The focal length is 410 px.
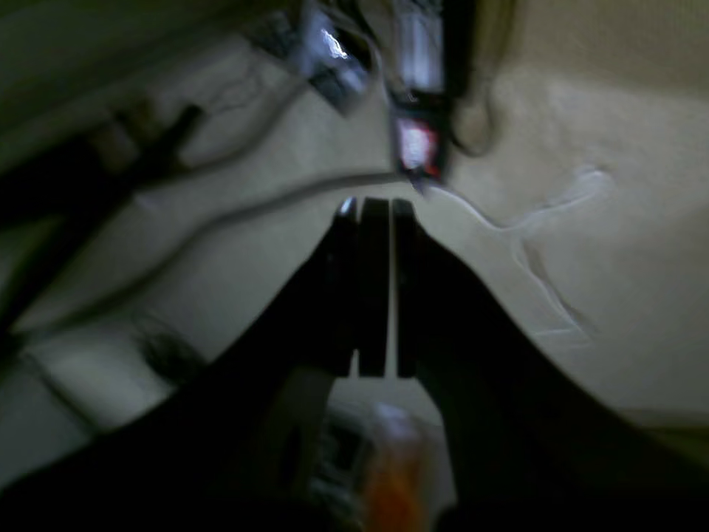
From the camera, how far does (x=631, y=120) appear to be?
0.691 feet

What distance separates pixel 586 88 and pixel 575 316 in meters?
0.156

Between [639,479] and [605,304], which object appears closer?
[639,479]

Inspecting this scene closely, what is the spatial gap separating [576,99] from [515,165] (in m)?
0.048

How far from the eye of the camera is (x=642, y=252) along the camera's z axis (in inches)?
9.60

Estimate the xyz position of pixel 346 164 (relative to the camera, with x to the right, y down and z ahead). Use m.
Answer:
(-0.005, -0.072, 0.287)

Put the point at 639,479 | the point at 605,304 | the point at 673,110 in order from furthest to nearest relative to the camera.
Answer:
the point at 605,304
the point at 673,110
the point at 639,479

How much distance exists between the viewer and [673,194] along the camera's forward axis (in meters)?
0.221

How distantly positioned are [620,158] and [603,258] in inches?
2.61

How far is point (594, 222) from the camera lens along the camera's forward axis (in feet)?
0.805

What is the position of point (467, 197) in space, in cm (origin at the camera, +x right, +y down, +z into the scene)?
(7.7, -4.6, 26.9)

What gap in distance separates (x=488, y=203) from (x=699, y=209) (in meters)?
0.119

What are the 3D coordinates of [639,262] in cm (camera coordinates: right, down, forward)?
(18.4, -0.2, 24.7)

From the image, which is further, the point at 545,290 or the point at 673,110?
the point at 545,290

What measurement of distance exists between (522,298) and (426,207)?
98 mm

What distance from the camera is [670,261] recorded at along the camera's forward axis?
0.241 meters

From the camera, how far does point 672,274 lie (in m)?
0.244

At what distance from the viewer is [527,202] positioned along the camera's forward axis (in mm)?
255

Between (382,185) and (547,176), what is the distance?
0.110 metres

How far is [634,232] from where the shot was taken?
9.43 inches

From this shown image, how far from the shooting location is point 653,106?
203 mm

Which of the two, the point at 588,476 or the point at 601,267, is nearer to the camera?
the point at 588,476

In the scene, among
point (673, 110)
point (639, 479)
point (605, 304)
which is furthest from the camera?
point (605, 304)
